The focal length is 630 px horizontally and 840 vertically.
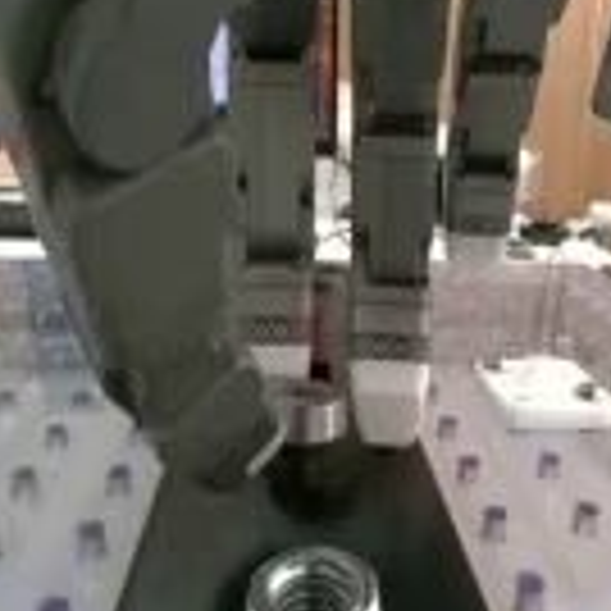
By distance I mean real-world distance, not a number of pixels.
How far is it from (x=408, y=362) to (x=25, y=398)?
0.14 metres

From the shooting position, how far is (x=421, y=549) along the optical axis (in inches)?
4.94

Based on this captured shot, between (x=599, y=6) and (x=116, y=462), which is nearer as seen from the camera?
(x=116, y=462)

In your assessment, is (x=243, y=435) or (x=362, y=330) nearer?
(x=243, y=435)

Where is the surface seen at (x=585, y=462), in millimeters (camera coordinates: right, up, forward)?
(82, -35, 174)

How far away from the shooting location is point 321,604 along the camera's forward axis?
9.2 centimetres

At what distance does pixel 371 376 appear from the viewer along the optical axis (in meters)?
0.15

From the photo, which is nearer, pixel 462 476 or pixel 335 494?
pixel 335 494

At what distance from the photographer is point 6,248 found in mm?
811

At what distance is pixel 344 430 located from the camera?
0.495ft

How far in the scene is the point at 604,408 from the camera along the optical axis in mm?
193

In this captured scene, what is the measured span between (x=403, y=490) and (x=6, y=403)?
14.1 cm

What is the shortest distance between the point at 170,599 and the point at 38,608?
1.23 inches

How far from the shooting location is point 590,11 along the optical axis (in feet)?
8.10

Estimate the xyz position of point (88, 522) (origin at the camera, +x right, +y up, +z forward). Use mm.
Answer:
(-51, -39, 153)

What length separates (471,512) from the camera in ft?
0.50

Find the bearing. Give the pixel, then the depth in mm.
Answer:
[312,412], 144 mm

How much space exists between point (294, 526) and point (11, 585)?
0.193ft
